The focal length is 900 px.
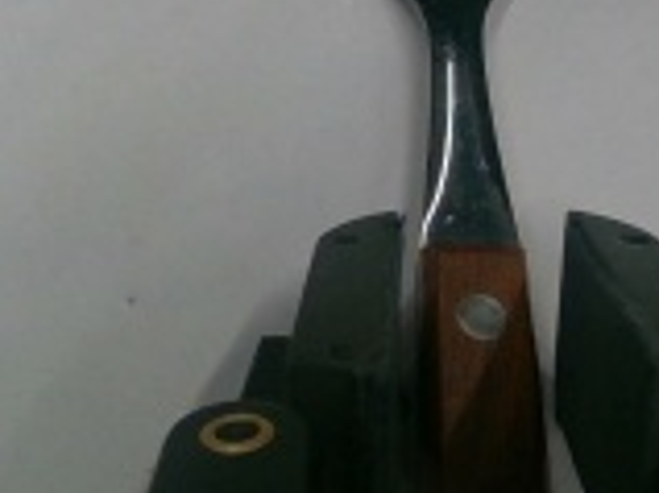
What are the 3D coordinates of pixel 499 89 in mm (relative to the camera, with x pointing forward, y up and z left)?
(130, 23, -25)

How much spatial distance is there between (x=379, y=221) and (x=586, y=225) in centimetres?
2.2

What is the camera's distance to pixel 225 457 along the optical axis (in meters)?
0.07

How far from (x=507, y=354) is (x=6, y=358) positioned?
63 mm

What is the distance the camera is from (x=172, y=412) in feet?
0.36

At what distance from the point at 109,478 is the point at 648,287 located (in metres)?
0.06

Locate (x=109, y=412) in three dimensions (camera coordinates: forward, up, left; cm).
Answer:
(11.0, -2.0, 2.6)

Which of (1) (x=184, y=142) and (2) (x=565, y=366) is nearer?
(2) (x=565, y=366)

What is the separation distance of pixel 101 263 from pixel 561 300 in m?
0.06

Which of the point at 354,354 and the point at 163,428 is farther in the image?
the point at 163,428

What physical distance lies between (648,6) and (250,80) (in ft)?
0.20

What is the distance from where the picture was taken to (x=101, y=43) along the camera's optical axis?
0.14 metres

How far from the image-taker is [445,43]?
0.425 feet

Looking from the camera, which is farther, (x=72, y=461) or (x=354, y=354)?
(x=72, y=461)

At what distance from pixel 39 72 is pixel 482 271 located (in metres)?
0.08

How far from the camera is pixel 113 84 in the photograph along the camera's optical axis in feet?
0.43

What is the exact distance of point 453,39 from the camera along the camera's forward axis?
0.13m

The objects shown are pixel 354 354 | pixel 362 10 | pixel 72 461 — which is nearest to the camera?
pixel 354 354

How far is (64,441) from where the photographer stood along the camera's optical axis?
10.9 centimetres

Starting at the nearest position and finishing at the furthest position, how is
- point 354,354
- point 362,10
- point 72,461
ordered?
point 354,354 → point 72,461 → point 362,10

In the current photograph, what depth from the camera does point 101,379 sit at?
0.367 feet

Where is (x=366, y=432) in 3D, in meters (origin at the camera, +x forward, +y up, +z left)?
(0.072, -0.015, -0.003)

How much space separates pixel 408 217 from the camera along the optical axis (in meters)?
0.11
